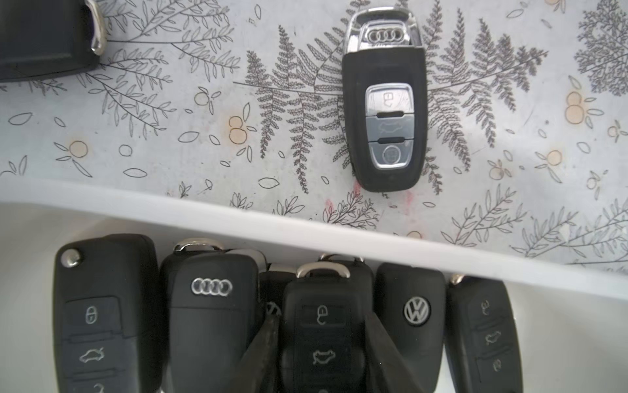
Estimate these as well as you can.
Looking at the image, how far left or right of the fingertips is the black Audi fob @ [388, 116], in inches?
right: 1.3in
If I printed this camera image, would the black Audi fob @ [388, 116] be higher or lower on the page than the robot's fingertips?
higher
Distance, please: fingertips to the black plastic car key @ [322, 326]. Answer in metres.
0.017m
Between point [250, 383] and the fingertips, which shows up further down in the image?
point [250, 383]
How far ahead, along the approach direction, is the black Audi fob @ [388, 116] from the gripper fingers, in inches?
1.7in
